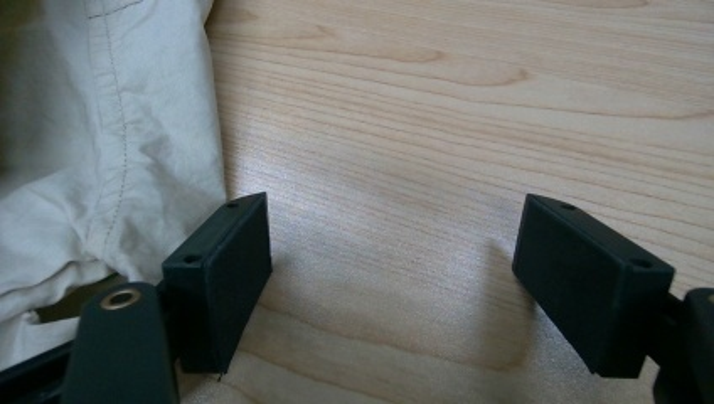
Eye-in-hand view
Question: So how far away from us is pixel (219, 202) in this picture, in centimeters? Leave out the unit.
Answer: 9.4

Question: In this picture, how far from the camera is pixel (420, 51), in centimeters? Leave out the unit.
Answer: 14.1

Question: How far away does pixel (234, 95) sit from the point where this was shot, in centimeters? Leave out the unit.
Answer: 13.2

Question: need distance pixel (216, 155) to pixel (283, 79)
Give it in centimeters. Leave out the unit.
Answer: 5.3

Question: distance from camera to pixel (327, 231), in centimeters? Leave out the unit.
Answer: 10.8

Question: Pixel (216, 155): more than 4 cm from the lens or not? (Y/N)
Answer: Y.

